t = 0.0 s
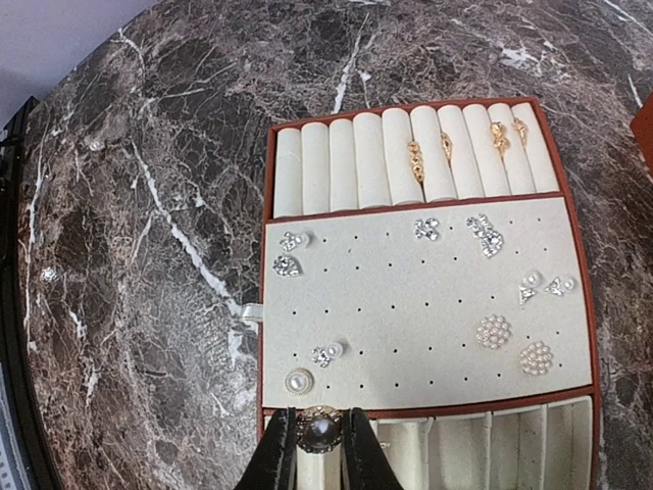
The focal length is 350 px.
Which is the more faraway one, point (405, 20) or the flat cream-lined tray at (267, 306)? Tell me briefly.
Looks like point (405, 20).
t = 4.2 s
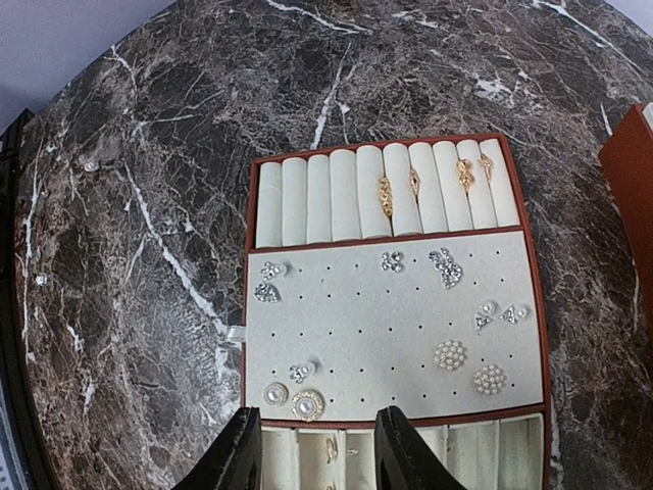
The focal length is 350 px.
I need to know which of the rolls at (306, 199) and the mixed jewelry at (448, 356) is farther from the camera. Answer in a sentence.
The rolls are the farther one.
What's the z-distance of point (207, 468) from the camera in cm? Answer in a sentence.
It's 6.2 cm away.
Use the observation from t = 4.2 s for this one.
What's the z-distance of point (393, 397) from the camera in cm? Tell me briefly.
About 15.1 cm.
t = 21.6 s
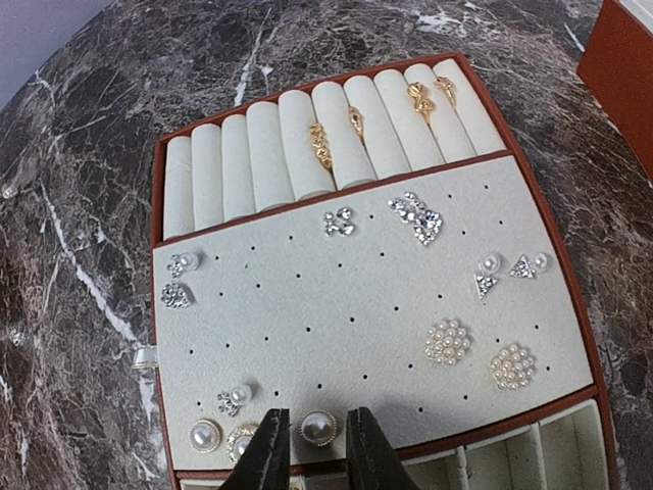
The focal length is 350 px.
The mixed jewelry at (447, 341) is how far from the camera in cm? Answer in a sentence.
It's roughly 9.5 cm from the lens.
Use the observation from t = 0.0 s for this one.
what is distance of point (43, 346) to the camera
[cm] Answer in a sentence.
The depth is 22.3 cm.
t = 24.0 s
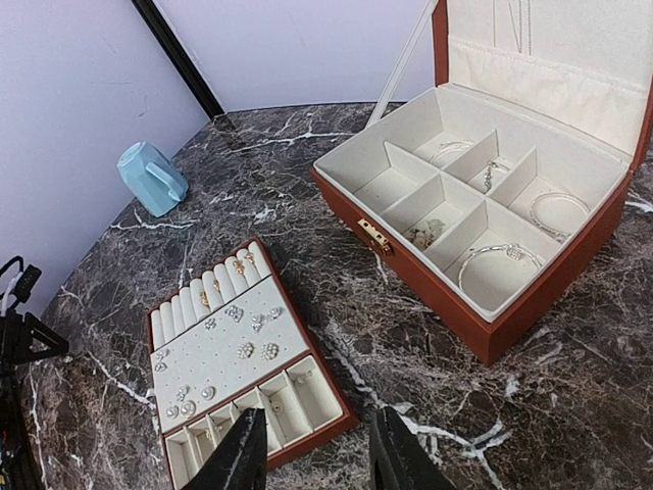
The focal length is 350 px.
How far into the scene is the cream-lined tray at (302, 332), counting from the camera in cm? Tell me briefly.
26.0 cm from the camera.
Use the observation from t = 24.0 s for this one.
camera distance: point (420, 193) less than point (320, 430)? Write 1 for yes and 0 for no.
0
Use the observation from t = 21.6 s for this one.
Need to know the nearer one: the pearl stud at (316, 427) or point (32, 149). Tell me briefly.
The pearl stud at (316, 427), it seems.
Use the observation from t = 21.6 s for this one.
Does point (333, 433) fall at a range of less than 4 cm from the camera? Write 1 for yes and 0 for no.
0
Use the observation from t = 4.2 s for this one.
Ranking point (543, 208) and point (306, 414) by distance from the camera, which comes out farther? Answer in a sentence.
Point (543, 208) sits farther back.
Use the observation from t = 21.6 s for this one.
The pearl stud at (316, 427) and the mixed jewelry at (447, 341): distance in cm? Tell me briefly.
Just about 4.8 cm.
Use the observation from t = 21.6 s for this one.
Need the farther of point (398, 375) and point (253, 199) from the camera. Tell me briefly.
Probably point (253, 199).
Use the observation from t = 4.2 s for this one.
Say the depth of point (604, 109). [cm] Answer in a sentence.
I'd estimate 19.1 cm.
